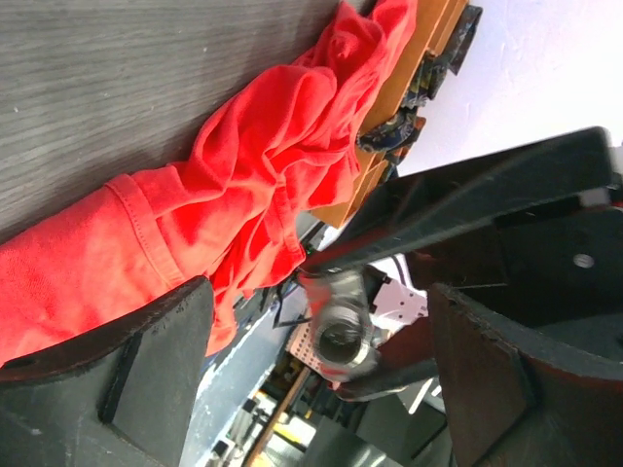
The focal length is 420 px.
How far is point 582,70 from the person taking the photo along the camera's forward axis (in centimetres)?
63.5

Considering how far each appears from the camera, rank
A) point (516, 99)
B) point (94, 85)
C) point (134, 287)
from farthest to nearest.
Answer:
1. point (516, 99)
2. point (134, 287)
3. point (94, 85)

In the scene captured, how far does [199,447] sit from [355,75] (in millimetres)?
665

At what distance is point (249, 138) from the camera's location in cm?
25.6

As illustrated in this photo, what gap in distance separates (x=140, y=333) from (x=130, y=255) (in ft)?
0.360

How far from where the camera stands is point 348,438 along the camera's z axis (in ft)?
13.102

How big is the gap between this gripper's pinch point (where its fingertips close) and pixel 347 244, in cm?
2.7

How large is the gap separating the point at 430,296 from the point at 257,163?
15.5 cm

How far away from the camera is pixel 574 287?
0.172 metres

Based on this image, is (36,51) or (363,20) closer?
(36,51)

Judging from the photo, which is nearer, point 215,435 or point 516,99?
point 516,99

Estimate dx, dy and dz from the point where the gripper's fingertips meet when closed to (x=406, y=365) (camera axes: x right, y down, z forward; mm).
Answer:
(35, 33, 13)

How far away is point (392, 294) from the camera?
1.902 feet

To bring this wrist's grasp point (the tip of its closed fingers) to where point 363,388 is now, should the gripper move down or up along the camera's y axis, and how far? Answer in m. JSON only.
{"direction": "down", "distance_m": 0.040}

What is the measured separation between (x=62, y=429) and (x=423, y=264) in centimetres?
17.8

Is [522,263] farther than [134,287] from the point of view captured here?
No

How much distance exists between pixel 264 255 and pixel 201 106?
0.471 ft

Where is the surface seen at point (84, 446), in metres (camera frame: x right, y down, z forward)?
(-0.037, 0.035, 0.070)

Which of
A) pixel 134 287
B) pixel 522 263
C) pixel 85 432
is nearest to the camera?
pixel 85 432

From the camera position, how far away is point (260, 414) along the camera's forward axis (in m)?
2.905

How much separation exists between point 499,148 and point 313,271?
695 millimetres

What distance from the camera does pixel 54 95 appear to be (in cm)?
14.7

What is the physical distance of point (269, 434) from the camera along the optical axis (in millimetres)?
2845

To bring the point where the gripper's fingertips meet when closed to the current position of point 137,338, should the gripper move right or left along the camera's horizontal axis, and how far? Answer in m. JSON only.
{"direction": "left", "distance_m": 0.039}

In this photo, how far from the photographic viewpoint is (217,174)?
23.5 centimetres

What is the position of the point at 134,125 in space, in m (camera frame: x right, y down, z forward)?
(-0.079, -0.048, 0.190)

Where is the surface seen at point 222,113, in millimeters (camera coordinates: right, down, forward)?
(-50, -68, 241)
